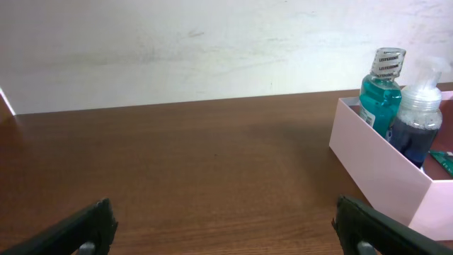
approach-axis distance from the gripper tips to the blue mouthwash bottle at (379, 96) - 21.3 centimeters
